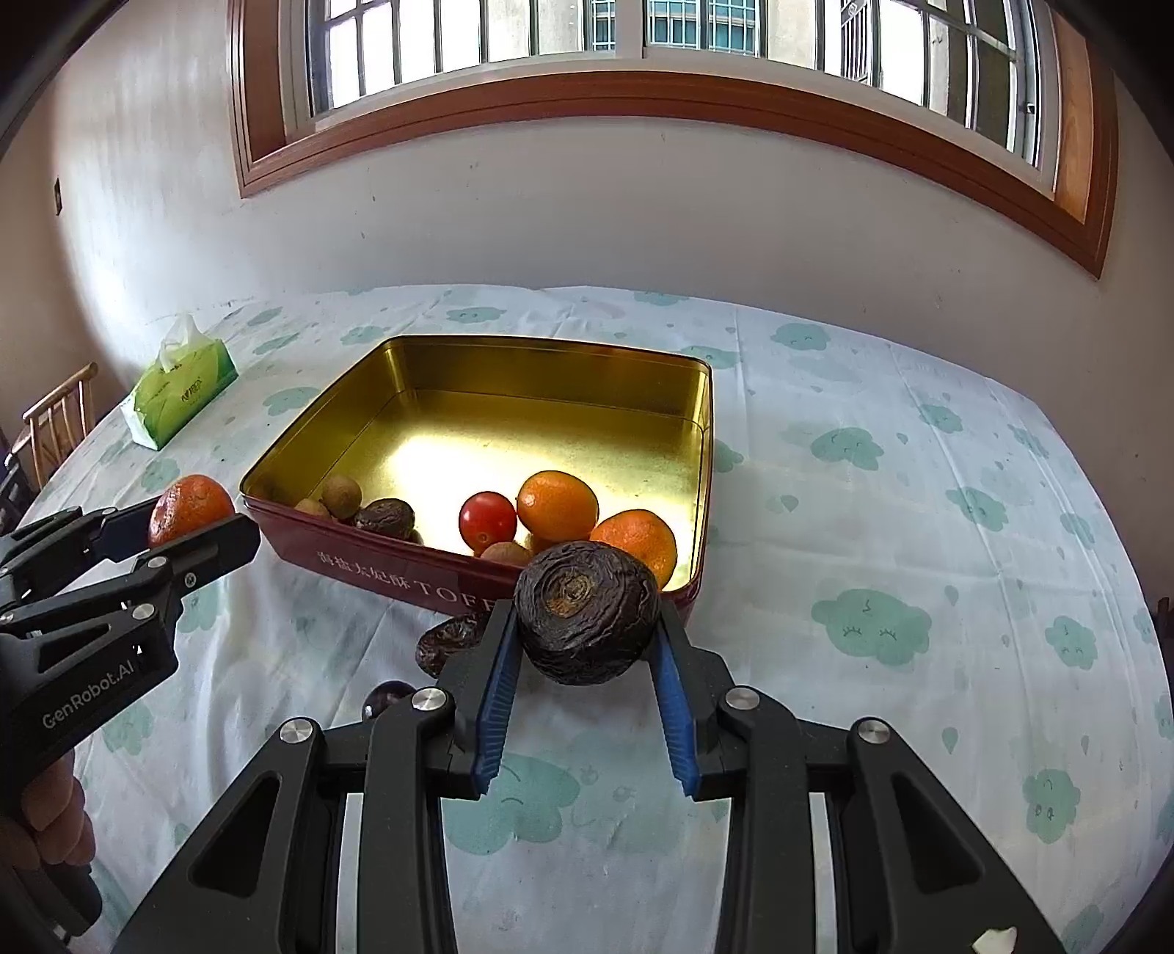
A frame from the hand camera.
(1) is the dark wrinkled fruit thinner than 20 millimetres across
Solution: nope
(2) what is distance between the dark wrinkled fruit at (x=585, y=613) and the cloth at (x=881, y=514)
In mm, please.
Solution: 230 millimetres
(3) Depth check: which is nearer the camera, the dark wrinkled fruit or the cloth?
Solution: the dark wrinkled fruit
